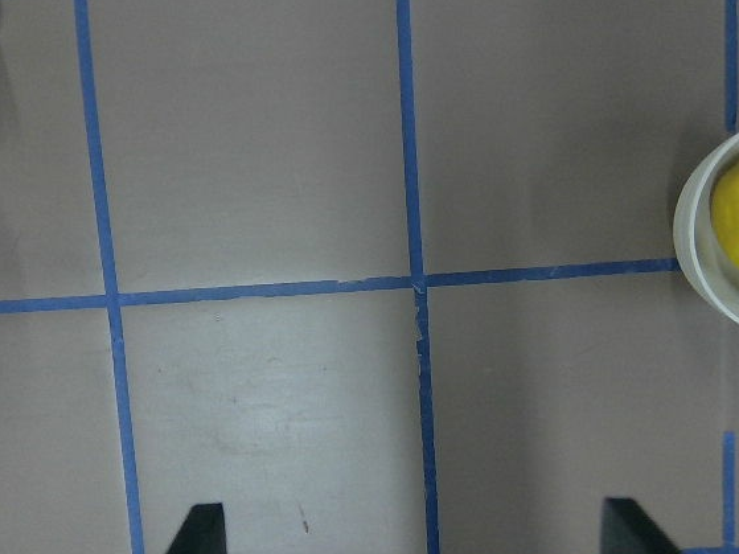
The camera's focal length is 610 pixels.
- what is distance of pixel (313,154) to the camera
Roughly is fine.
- about 0.47m
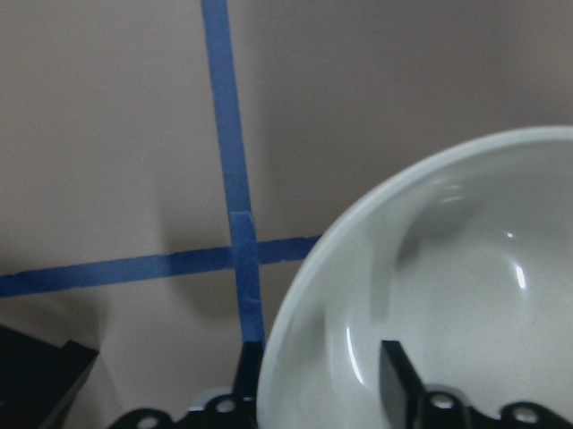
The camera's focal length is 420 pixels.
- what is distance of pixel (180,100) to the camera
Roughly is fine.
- about 0.16m
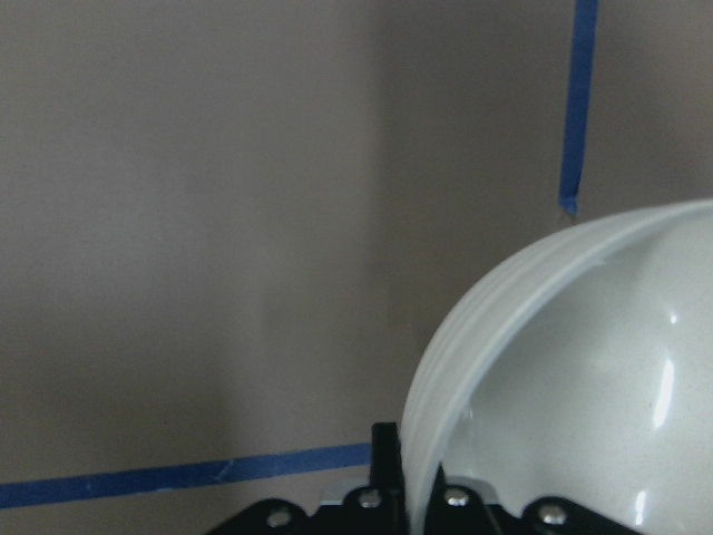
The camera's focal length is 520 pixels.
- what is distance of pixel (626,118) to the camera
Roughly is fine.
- about 0.21m
